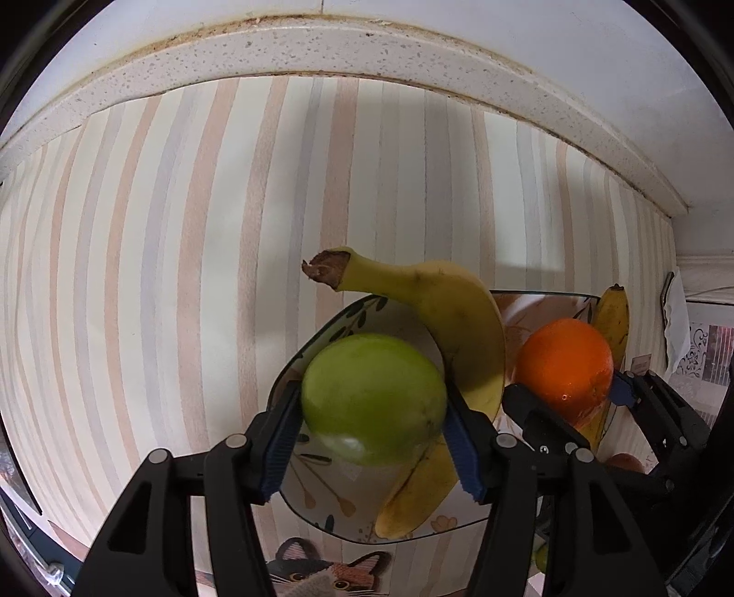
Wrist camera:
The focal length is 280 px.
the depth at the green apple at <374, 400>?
Around 0.079 meters.
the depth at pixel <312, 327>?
Around 0.146 meters.
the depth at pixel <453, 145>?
Around 0.154 meters.
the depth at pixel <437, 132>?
Around 0.151 meters.
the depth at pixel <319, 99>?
Around 0.137 meters.
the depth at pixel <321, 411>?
Around 0.083 meters.
